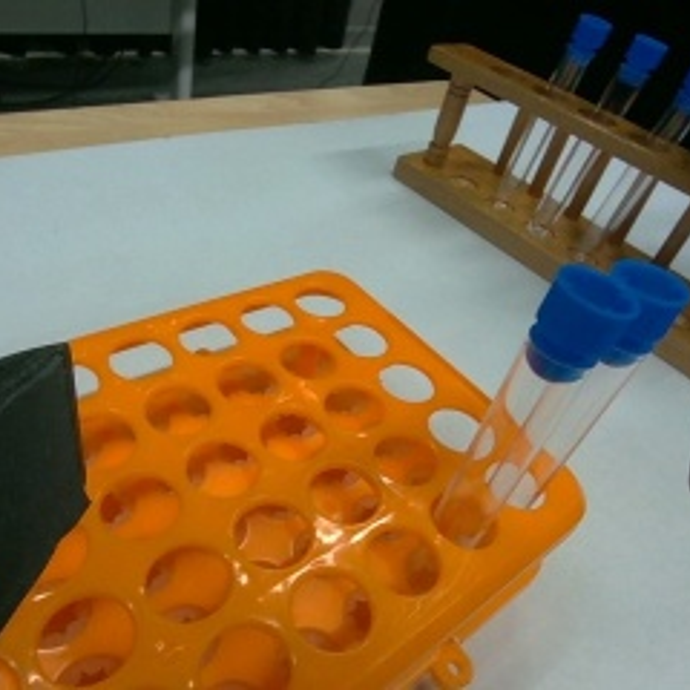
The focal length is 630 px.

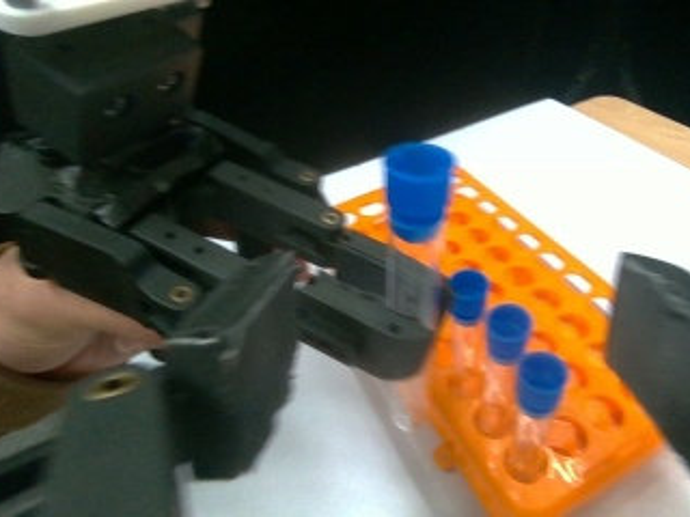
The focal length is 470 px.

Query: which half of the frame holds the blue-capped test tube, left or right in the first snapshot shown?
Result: Right
